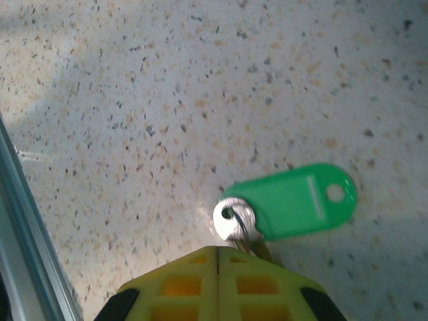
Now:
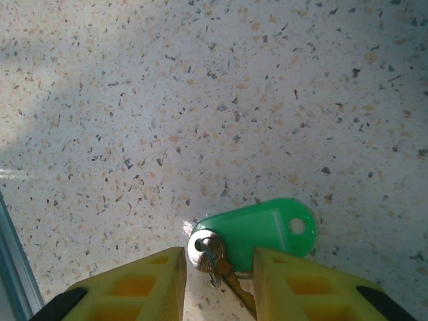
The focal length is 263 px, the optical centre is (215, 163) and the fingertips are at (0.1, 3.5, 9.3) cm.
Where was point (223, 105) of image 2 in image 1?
[254, 66]
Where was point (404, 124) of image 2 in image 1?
out of view
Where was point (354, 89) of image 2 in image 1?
[404, 44]
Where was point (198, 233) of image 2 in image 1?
[225, 201]
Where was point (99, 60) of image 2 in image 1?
[121, 24]
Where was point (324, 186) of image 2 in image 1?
[365, 150]
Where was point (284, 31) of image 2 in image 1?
out of view
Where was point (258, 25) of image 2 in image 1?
out of view
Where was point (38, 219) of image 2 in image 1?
[57, 189]
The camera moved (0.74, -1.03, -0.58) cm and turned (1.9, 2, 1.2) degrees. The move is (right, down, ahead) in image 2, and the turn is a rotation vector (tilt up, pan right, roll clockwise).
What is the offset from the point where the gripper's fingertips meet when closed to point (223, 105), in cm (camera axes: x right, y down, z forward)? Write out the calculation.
Match in image 1: (254, 66)
Lens distortion: small
Corrected for the turn = (254, 66) rotated by (-1.9, -2, -1.2) degrees = (242, 76)
Parallax in y = 76 − 105 = -29 px
Pixels from centre = 76 − 163 = -87 px
Depth = (focal length × move down − pixels from centre × move ahead) / parallax = (263 × (-1.03) − (-87) × (-0.58)) / (-29) = (-270.89 − 50.46) / (-29) = -321.35 / (-29) = 11.1 cm
Right of the camera = (x − centre x) × depth / focal length = (223 − 215) × 11.1 / 263 = 0.3 cm
Down from the camera = (y − centre y) × depth / focal length = (105 − 163) × 11.1 / 263 = -2.4 cm
From the fingertips = (right, down, depth) − fingertips = (0.3, -2.4, 11.1) − (0.1, 3.5, 9.3) = (0.2, -5.9, 1.8) cm
Between the fingers? no
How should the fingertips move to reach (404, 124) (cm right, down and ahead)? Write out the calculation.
Match in image 1: out of view, so can't triangulate
Depth by eye ≈ 8.3 cm
Right of the camera = (x − centre x) × depth / focal length = (404 − 215) × 8.3 / 263 = 6.0 cm
Down from the camera = (y − centre y) × depth / focal length = (124 − 163) × 8.3 / 263 = -1.2 cm
From the fingertips = (right, down, depth) − fingertips = (6.0, -1.2, 8.3) − (0.1, 3.5, 9.3) = (5.9, -4.7, -1.0) cm
Between the fingers? no
